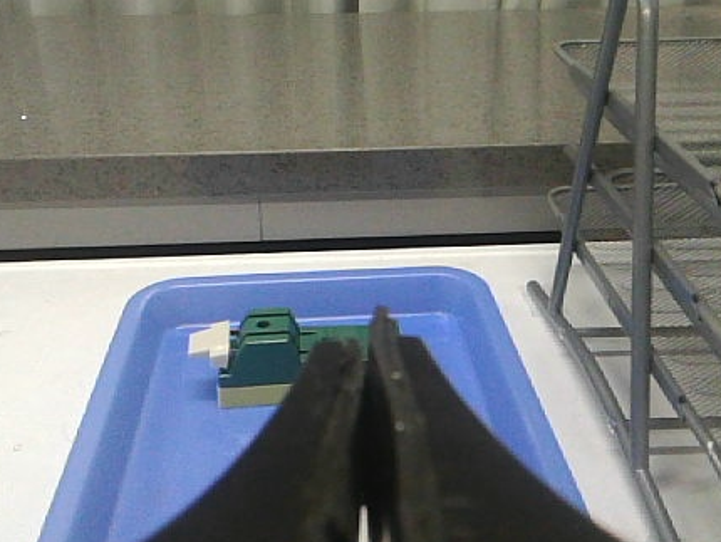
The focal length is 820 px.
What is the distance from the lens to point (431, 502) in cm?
7.4

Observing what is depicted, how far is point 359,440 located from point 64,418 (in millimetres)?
469

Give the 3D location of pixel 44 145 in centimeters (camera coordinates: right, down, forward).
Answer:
(-27.3, -10.9, 70.9)

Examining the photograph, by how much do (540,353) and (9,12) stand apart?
1043 millimetres

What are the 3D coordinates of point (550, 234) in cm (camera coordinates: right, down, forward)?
(17.3, -3.4, 74.6)

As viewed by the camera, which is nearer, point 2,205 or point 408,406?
point 408,406

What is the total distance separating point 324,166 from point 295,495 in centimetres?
63.2

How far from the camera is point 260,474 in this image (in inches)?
3.21

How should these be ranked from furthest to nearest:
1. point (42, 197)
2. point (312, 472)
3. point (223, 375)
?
point (42, 197), point (223, 375), point (312, 472)

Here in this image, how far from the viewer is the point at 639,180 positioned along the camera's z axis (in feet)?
1.379

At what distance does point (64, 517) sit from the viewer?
1.366 feet

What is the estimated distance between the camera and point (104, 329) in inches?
24.38

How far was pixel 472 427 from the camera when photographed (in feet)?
0.295

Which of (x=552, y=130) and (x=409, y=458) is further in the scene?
(x=552, y=130)

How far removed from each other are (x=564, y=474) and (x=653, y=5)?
0.792ft

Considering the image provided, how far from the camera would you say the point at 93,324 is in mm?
627

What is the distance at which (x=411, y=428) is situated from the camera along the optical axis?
8.8 centimetres

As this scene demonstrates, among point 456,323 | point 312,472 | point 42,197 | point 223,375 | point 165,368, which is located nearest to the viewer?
point 312,472

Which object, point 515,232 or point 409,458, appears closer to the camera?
point 409,458

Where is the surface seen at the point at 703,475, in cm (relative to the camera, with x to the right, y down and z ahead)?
(19.4, 11.5, 47.9)

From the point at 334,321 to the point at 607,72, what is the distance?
10.47 inches

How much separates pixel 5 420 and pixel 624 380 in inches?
15.60

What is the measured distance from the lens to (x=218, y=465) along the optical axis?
48.3 cm
